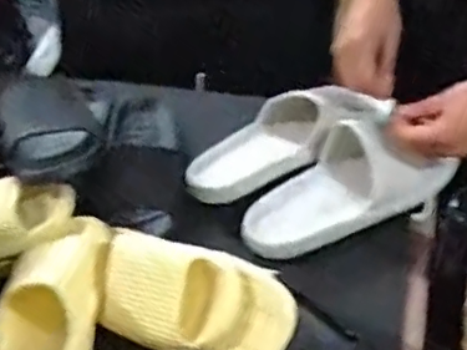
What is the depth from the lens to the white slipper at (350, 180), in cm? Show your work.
Edges: (246, 246), (456, 158)
Actual size across the view ≈ 26.2 cm
Size in pixels = sqrt((456 - 246)^2 + (246 - 158)^2) = 228 px
Focal length ≈ 720 px
Depth = focal length * actual size / size in pixels = 720 * 26.2 / 228 = 82.7 cm
